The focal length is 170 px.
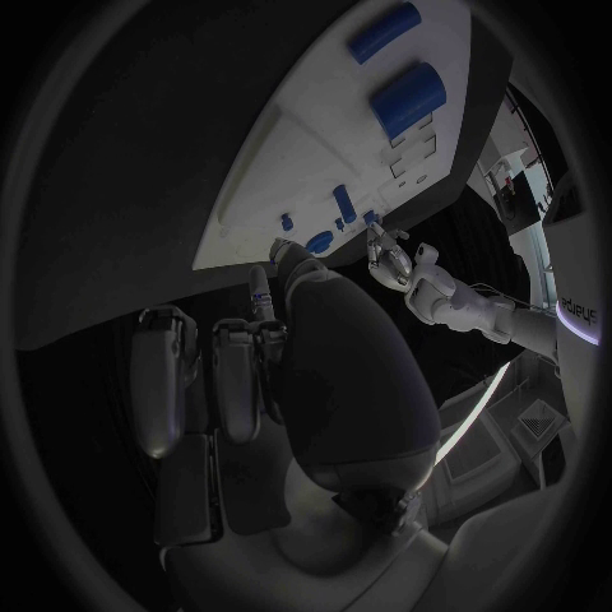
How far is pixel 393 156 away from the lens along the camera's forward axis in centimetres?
15.1

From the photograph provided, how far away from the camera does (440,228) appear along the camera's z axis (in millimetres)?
1029

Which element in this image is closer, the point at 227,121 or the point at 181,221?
the point at 227,121

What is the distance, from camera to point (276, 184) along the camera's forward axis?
0.14 metres

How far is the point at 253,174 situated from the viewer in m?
0.12

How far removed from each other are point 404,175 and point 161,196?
0.32 meters

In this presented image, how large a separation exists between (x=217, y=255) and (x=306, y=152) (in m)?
0.17

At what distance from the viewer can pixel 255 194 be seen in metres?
0.14

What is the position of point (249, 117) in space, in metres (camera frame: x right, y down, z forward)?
(-0.037, -0.108, 0.092)

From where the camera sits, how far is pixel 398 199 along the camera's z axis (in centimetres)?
30.8

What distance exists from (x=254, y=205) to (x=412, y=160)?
0.20 meters

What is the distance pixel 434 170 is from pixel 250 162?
1.068 feet

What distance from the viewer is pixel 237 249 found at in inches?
9.41

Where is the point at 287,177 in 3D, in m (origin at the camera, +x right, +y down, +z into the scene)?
(-0.012, -0.092, 0.139)

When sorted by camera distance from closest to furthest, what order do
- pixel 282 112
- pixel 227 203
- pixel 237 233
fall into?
pixel 282 112
pixel 227 203
pixel 237 233

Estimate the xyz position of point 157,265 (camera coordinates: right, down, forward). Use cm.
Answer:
(-18.6, -4.1, 17.5)

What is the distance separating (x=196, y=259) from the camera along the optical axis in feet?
0.68

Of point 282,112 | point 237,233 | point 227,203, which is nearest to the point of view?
point 282,112

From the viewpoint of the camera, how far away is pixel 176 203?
0.402 feet

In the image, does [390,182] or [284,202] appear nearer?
[284,202]

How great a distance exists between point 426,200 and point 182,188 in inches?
22.21

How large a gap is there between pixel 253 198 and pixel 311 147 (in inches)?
2.47
